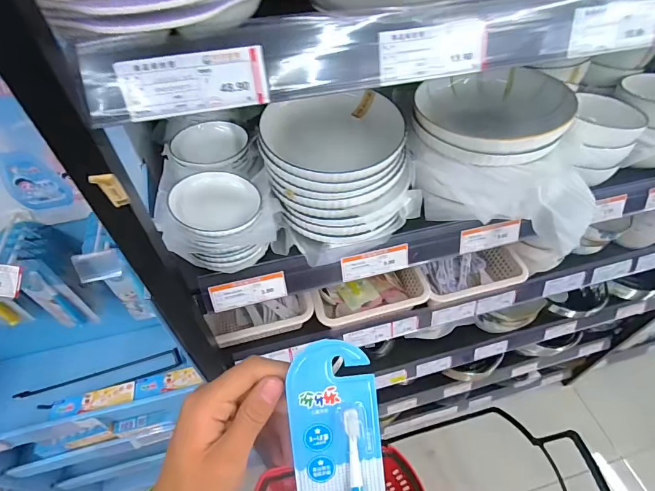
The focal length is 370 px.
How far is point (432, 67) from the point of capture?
30.8 cm

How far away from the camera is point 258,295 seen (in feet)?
1.596

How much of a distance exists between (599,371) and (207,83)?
1.771 meters

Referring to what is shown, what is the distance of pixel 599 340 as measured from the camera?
1257 mm

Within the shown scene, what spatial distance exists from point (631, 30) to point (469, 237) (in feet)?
0.925

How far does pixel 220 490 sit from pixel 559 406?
1761 millimetres

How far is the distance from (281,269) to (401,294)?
30.9cm

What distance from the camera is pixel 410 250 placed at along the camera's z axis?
517 mm

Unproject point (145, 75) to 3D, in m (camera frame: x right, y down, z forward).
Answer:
(-0.127, -0.119, 0.261)

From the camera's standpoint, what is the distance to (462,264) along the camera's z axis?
73.4cm

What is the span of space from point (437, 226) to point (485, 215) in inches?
2.54

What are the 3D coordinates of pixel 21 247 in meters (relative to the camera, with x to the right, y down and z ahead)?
(-0.436, 0.003, 0.531)

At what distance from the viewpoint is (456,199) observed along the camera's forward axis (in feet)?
1.592

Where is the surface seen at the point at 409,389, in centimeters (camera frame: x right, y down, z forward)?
(25.1, 44.1, 114.0)

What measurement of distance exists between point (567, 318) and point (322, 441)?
952 mm

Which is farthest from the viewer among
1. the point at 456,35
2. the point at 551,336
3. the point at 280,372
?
the point at 551,336

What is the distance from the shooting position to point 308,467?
27.3cm

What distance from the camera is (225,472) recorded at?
9.65 inches

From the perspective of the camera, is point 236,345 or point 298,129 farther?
point 236,345

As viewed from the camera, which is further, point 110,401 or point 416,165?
point 110,401

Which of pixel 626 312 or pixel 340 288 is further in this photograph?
pixel 626 312

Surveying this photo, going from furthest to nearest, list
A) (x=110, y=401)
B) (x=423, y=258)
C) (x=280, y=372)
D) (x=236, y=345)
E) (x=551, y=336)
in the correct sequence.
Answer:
(x=551, y=336)
(x=110, y=401)
(x=236, y=345)
(x=423, y=258)
(x=280, y=372)

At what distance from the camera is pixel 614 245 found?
76.8cm
